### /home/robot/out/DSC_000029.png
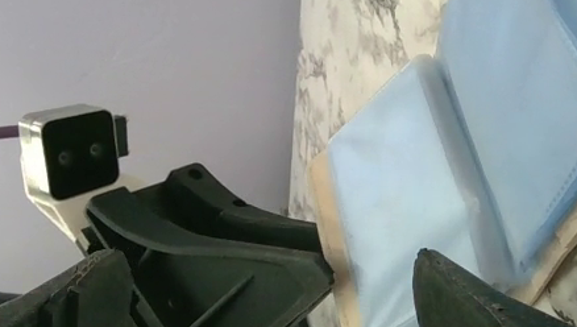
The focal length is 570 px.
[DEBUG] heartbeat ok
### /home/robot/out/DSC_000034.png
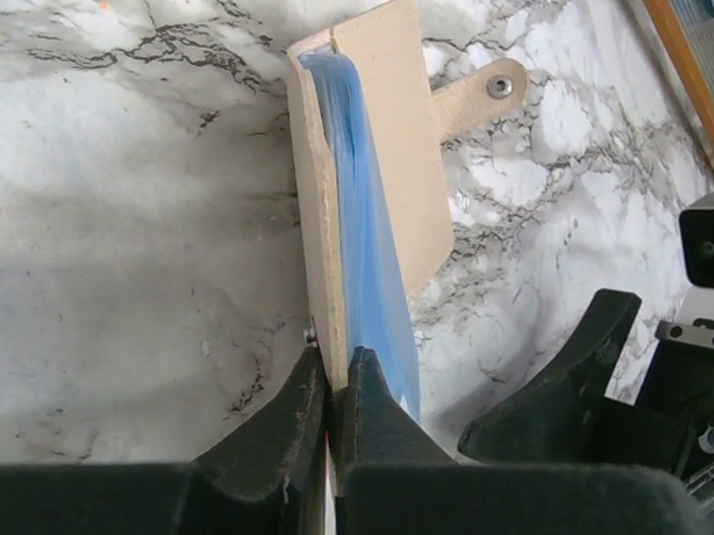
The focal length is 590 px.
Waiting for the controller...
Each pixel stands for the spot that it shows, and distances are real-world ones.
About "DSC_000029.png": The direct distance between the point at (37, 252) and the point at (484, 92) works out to 73 centimetres.
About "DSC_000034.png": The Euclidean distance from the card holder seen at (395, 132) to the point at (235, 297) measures 8 centimetres.
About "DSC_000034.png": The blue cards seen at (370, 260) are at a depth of 13 centimetres.
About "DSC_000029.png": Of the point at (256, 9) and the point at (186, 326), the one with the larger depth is the point at (256, 9).
